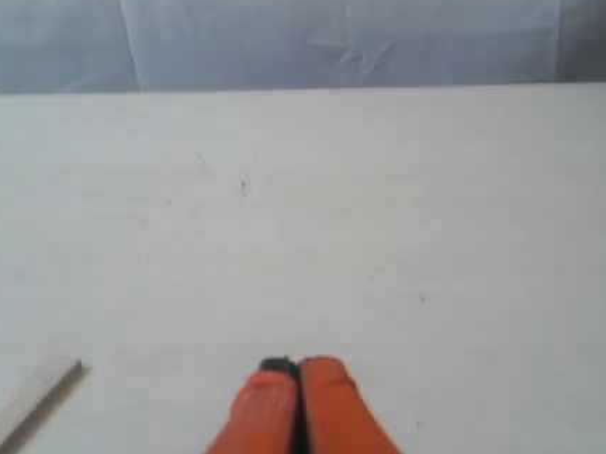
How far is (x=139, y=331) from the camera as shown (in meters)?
0.404

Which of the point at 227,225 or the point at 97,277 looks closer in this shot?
the point at 97,277

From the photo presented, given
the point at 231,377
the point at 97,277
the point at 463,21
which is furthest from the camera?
the point at 463,21

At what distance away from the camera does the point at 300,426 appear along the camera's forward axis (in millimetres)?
96

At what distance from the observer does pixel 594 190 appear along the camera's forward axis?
506 mm

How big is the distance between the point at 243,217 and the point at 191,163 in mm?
95

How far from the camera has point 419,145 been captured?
576 mm

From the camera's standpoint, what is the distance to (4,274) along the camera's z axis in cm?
45.4

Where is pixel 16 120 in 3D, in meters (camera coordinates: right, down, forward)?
(-0.268, -0.100, 0.652)

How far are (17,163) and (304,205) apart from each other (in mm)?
252

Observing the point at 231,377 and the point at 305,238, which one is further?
the point at 305,238

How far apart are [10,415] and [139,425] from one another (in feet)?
0.224

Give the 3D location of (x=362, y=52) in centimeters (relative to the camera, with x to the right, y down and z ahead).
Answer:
(6.6, -19.4, 77.0)

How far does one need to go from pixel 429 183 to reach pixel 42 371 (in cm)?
30.0

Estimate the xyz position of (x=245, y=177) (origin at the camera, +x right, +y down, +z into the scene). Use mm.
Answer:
(-45, -39, 543)

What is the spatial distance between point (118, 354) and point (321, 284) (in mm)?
127

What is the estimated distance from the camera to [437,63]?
77.1 centimetres

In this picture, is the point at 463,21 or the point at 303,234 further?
the point at 463,21

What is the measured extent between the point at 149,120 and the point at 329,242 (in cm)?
25.7

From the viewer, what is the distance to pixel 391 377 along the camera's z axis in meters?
0.365

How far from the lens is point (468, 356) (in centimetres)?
37.6

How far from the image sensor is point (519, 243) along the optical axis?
1.499 feet

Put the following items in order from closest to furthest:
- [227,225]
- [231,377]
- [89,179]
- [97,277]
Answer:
1. [231,377]
2. [97,277]
3. [227,225]
4. [89,179]
